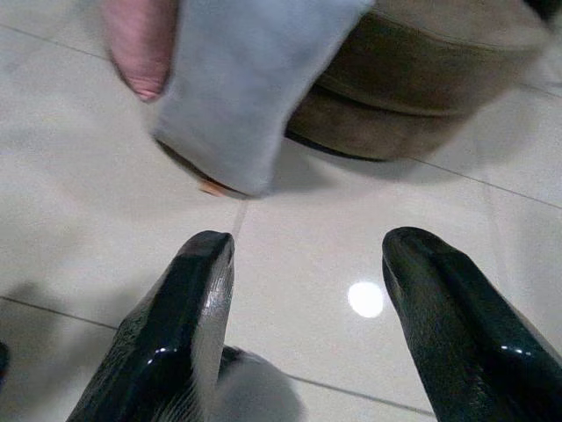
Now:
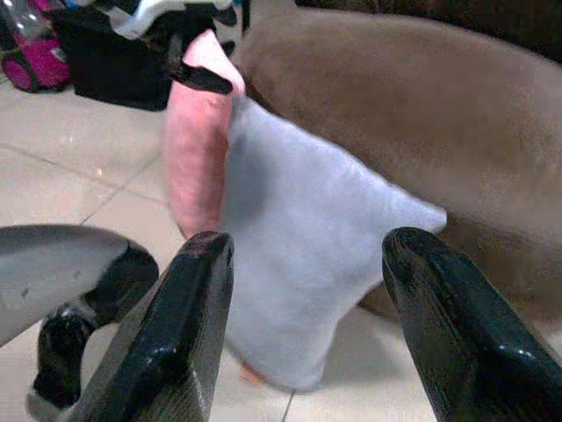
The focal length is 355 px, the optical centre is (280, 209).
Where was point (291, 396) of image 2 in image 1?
[244, 200]
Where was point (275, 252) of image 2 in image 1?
[237, 45]
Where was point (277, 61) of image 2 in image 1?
out of view
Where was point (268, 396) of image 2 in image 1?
[225, 201]
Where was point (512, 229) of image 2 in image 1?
[415, 27]
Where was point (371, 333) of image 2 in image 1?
[306, 157]
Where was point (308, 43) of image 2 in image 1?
out of view
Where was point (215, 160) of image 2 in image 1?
out of view
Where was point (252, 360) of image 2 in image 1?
[214, 166]
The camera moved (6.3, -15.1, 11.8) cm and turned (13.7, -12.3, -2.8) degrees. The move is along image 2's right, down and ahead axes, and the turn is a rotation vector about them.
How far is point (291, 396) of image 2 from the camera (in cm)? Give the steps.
Match in image 1: (244, 200)
Lens distortion: small
Corrected for the turn = (244, 200) rotated by (-13.7, 12.3, 2.8) degrees = (319, 287)
Parallax in y = 287 - 396 = -109 px
Pixels from centre = 287 - 209 = 78 px
Depth = (focal length · move down - pixels from centre · move ahead) / parallax = (355 · (-15.1) - 78 · 11.8) / (-109) = (-5360.5 - 920.4) / (-109) = -6280.9 / (-109) = 57.6 cm
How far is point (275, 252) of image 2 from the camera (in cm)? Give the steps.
Match in image 1: (237, 45)
Lens distortion: small
Corrected for the turn = (237, 45) rotated by (-13.7, 12.3, 2.8) degrees = (320, 140)
Parallax in y = 140 - 252 = -112 px
Pixels from centre = 140 - 209 = -69 px
Depth = (focal length · move down - pixels from centre · move ahead) / parallax = (355 · (-15.1) - (-69) · 11.8) / (-112) = (-5360.5 - (-814.2)) / (-112) = -4546.3 / (-112) = 40.6 cm
